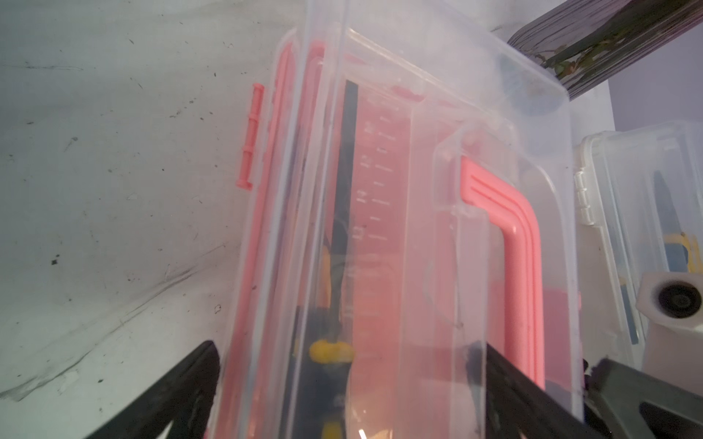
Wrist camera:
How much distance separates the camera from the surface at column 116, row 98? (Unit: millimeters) 152
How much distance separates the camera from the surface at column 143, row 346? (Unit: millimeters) 145
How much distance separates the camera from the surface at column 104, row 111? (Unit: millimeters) 149
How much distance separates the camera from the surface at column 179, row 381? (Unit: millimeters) 71
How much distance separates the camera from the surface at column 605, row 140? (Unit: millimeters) 231
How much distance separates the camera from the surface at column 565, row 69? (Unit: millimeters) 280
